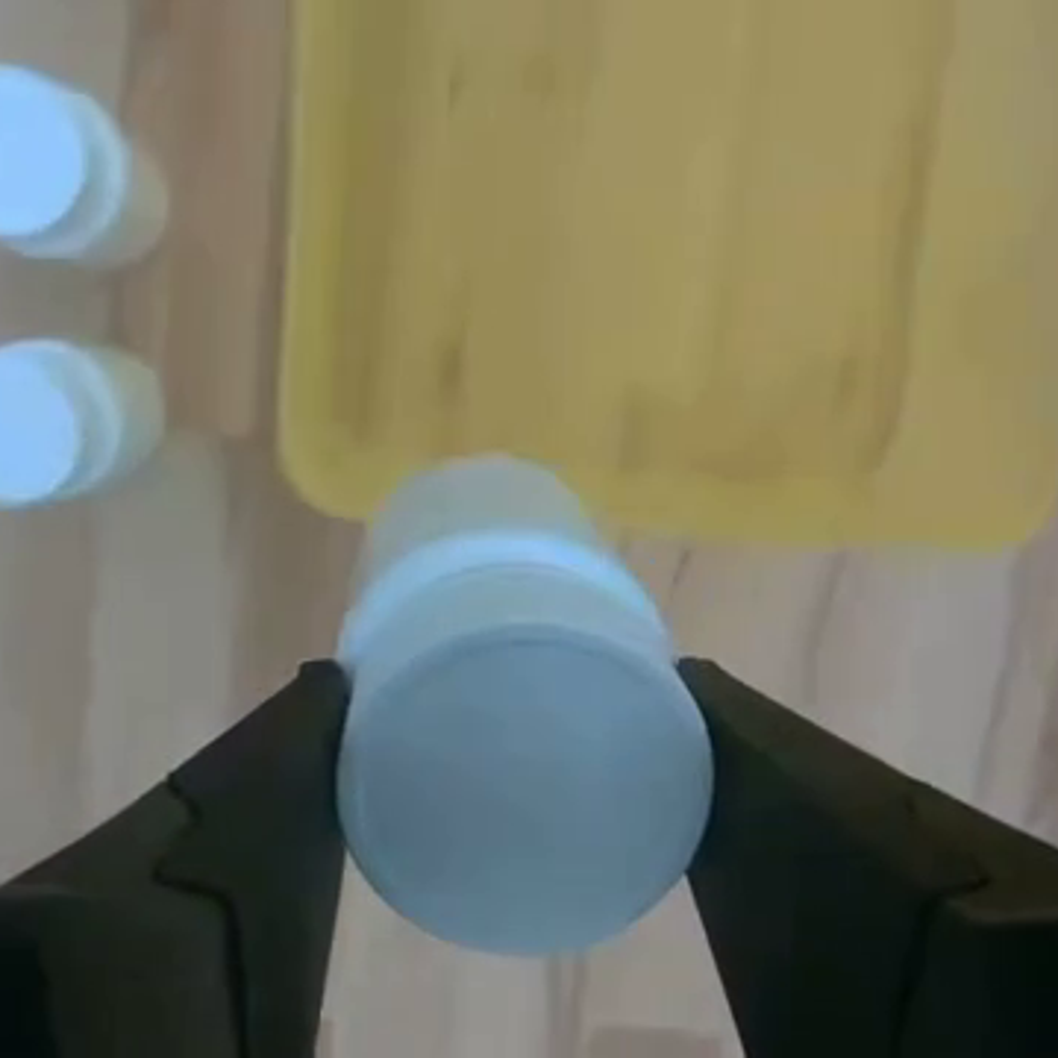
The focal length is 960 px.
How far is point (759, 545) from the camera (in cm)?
29.4
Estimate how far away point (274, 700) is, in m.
0.093
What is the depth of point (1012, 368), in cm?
28.5
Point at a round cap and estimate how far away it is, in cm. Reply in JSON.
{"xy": [7, 133], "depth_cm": 20.3}
